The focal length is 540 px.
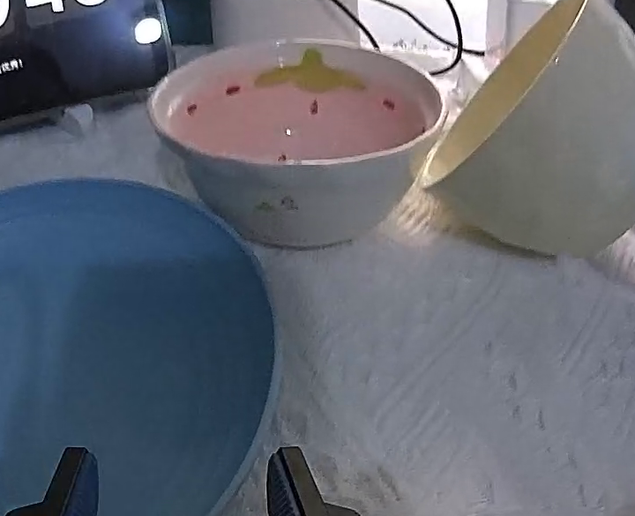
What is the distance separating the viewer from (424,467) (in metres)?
0.156

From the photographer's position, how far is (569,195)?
0.595ft

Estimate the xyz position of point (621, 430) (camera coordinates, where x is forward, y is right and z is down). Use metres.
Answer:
(0.164, 0.111, 0.055)

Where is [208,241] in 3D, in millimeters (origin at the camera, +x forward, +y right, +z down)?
(178, -36, -6)

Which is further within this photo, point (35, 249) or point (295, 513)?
point (35, 249)

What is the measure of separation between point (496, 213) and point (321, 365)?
0.290ft

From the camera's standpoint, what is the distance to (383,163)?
17.9 cm

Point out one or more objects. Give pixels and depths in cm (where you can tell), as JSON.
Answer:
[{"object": "cream bowl", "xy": [551, 139], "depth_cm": 16.6}, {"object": "large blue plate", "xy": [31, 377], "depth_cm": 16.3}, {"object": "pink-lined white bowl", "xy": [295, 148]}]

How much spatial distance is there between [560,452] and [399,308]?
81mm

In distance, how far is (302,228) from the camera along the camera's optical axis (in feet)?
0.665

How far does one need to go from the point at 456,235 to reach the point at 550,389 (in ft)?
0.275

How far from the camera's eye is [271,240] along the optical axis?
216 millimetres

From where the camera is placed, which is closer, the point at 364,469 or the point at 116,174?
the point at 364,469

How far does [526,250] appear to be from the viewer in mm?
232

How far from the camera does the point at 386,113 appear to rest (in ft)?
0.825

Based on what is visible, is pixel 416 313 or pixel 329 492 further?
pixel 416 313

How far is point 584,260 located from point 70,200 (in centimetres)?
22.2

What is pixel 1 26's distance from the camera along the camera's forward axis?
0.283 metres
